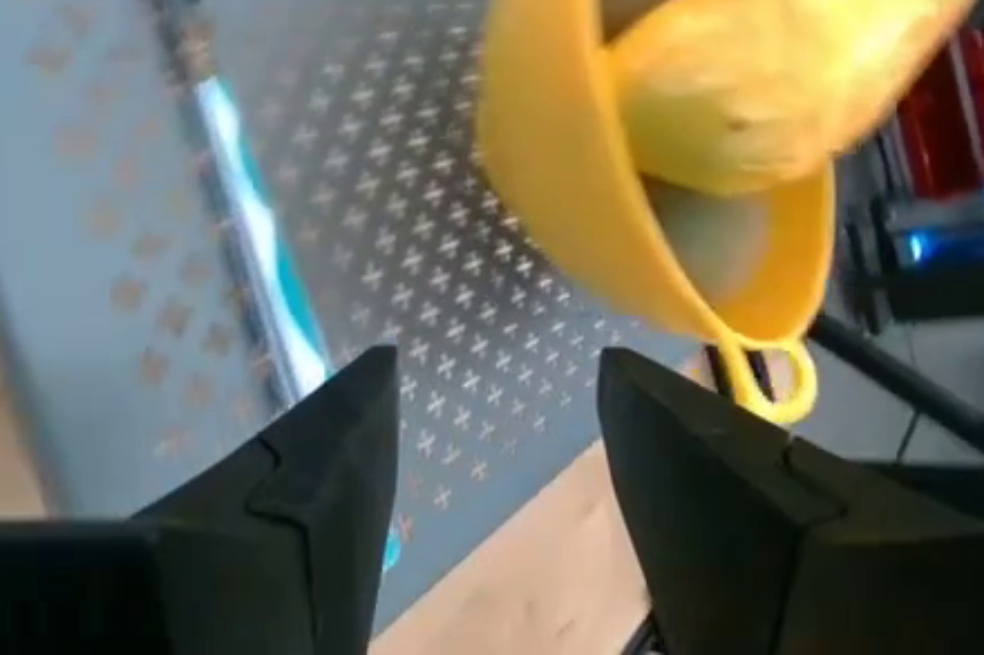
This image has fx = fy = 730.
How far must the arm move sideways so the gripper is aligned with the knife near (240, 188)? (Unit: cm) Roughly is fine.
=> 6cm to the left
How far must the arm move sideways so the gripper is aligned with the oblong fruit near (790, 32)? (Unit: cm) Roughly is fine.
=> 6cm to the right
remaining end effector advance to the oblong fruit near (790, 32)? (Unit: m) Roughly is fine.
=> 0.06m
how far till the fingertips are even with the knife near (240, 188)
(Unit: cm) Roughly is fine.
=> 6cm
